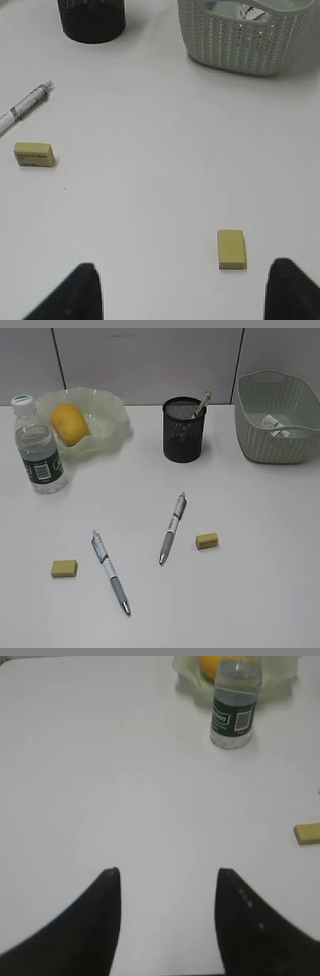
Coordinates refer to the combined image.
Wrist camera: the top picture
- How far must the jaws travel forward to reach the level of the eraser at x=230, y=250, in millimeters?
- 226 millimeters
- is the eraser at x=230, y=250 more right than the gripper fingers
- yes
